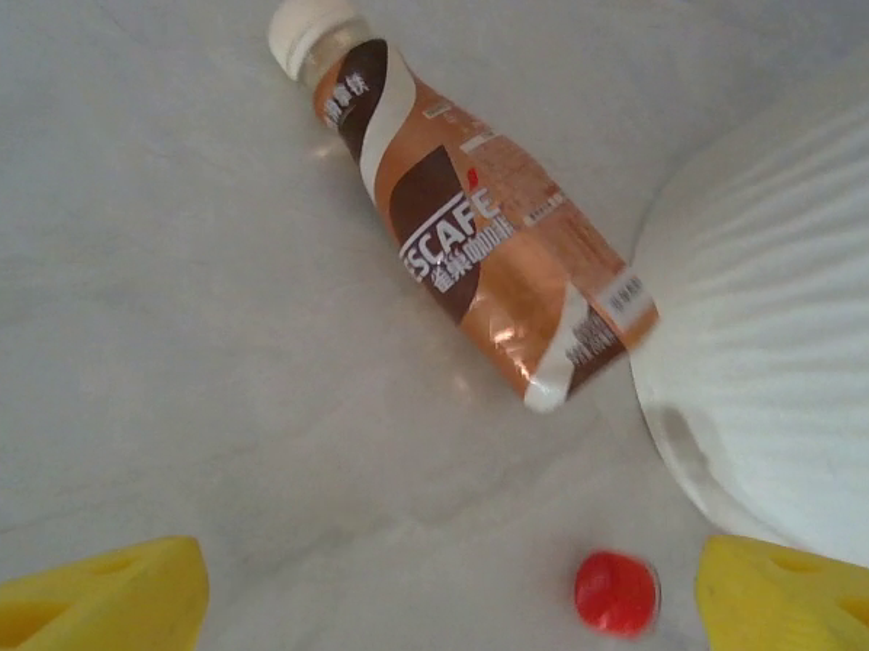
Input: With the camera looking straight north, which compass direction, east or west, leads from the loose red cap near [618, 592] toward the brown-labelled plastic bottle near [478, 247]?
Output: west
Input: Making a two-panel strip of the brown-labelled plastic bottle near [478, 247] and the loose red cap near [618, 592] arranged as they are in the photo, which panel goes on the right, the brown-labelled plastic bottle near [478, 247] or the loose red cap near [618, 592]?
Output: the loose red cap
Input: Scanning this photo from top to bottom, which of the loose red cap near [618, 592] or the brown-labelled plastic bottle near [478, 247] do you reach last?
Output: the loose red cap
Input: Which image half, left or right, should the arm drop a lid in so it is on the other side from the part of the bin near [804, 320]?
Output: left
